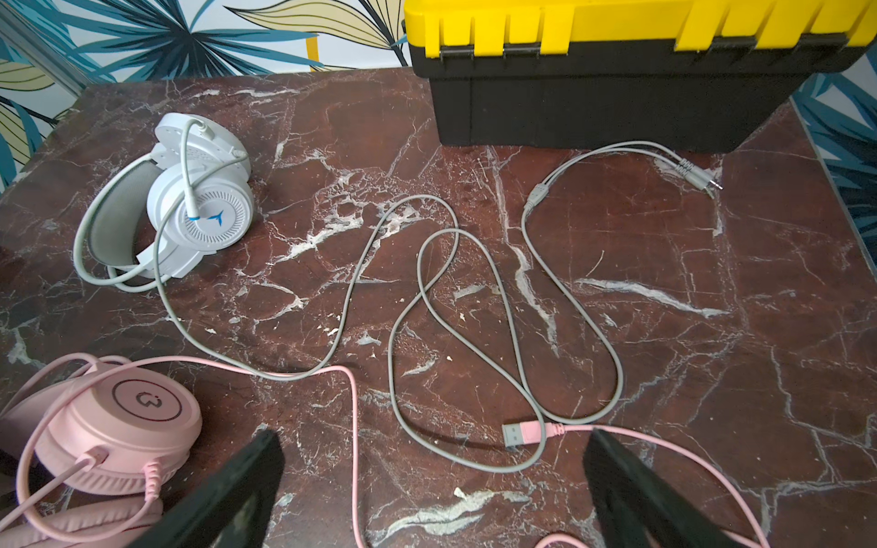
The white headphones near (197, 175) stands 115 mm high.
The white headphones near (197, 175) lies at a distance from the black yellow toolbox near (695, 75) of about 473 mm.
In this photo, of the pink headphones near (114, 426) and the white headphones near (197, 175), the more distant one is the white headphones.
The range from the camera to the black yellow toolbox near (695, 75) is 267 mm.
